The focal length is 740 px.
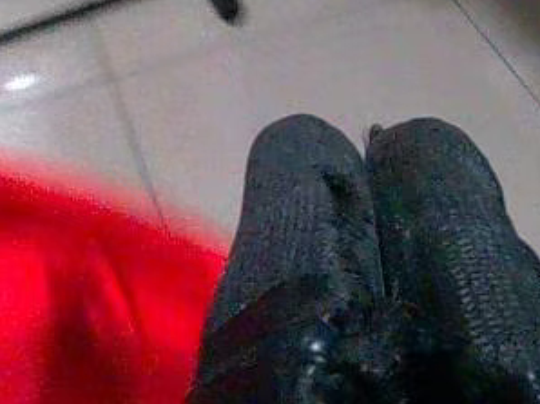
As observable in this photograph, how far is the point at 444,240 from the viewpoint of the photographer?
0.067 metres

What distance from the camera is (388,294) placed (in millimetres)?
66

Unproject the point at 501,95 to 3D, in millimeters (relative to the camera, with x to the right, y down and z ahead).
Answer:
(329, -152, 1013)

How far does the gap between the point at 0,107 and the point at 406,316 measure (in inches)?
41.74

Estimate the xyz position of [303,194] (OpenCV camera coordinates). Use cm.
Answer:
(0.3, -0.1, 7.2)

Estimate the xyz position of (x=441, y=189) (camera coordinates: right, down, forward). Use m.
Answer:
(0.017, -0.001, 0.073)

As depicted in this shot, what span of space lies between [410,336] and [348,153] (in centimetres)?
2.7

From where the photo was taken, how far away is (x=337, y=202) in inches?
2.80

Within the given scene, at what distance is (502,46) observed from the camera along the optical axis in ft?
3.485

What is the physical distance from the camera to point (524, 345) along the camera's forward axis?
5.8cm

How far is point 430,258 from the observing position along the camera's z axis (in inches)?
2.59

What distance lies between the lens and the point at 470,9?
3.631ft

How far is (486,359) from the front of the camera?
58mm

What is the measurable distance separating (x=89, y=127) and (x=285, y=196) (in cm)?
97.5

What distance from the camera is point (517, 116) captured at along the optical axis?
0.994 meters
